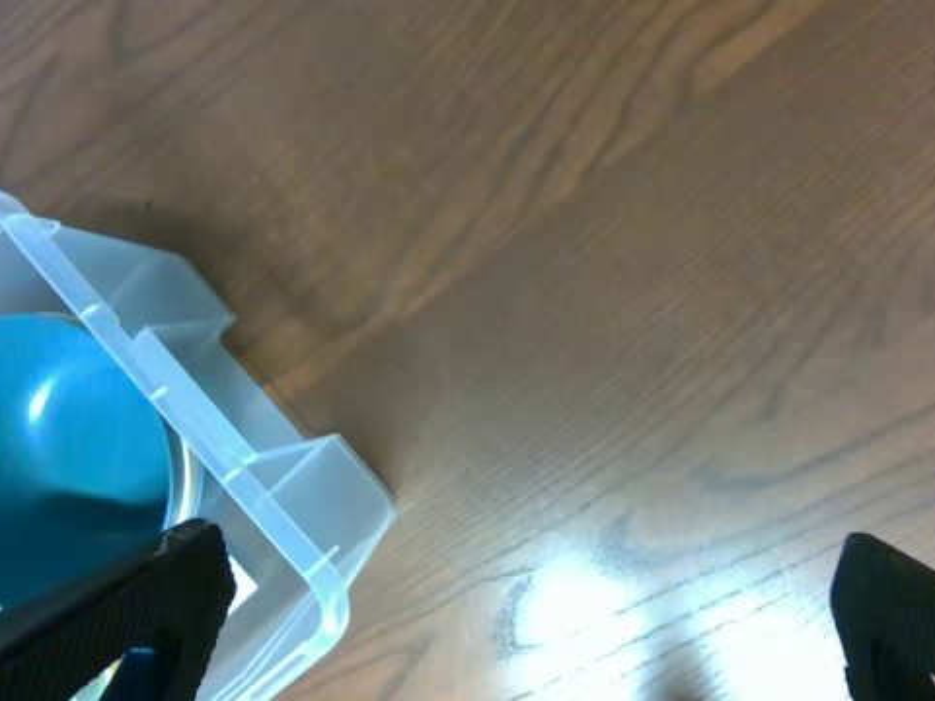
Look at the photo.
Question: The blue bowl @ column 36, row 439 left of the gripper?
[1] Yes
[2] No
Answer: [1] Yes

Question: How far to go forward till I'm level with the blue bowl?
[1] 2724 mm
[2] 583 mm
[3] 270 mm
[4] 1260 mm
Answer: [3] 270 mm

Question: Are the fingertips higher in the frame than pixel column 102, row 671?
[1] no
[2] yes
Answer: [2] yes

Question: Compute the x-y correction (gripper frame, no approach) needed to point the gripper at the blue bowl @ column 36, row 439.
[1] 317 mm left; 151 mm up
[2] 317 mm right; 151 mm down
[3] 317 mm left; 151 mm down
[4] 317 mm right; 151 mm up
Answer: [3] 317 mm left; 151 mm down

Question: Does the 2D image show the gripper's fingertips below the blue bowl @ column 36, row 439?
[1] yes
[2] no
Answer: [1] yes

